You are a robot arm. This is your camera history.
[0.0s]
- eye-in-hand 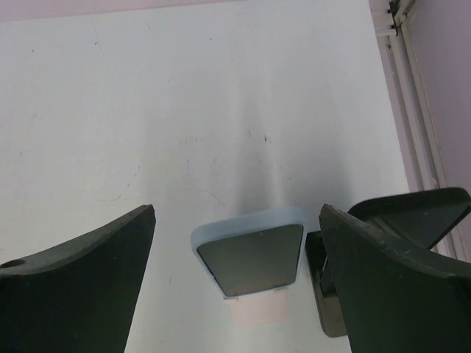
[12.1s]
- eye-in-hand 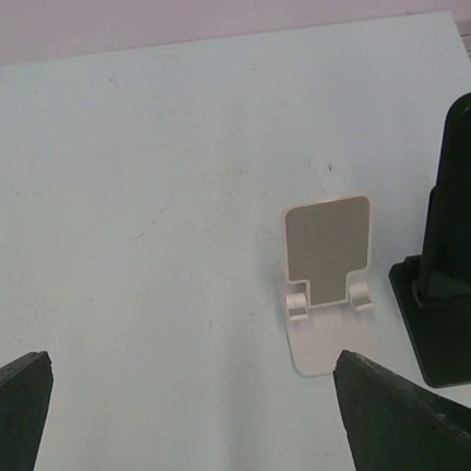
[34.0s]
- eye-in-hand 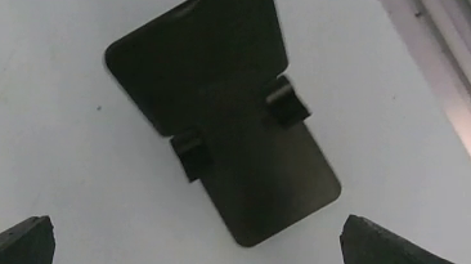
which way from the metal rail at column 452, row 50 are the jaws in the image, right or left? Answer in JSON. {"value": "left"}
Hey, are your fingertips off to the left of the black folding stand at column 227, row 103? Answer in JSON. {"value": true}
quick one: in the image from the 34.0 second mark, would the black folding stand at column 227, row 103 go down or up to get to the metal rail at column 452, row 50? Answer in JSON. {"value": "up"}
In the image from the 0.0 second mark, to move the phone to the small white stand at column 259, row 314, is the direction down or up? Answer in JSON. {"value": "down"}
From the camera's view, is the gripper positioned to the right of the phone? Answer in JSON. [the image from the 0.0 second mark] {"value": false}
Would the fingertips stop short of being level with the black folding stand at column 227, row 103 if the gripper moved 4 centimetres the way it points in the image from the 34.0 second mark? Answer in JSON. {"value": true}
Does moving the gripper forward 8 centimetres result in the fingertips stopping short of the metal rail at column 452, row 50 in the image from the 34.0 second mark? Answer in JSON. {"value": true}
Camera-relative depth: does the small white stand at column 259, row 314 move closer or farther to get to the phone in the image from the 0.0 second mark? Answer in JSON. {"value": "closer"}
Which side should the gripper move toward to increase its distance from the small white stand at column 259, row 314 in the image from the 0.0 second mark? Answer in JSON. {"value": "left"}
